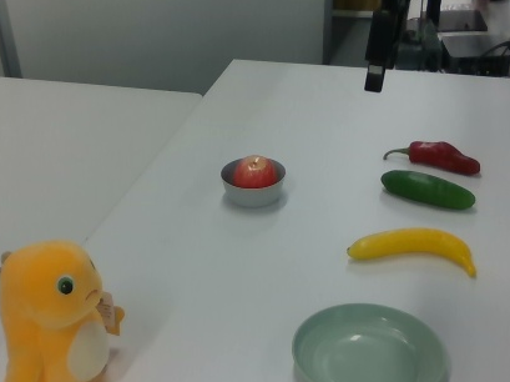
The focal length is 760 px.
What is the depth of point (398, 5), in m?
0.921
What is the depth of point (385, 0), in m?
0.919
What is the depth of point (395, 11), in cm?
92.1
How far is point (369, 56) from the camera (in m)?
0.926
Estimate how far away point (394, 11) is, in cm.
92.0
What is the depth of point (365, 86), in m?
0.972
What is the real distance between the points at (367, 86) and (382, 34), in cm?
7.5
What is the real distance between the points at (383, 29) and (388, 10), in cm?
3.3
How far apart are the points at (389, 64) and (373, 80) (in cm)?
9.8
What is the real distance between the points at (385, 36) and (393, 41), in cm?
3.3
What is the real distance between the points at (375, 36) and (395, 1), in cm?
5.0
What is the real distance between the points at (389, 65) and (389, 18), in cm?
14.6
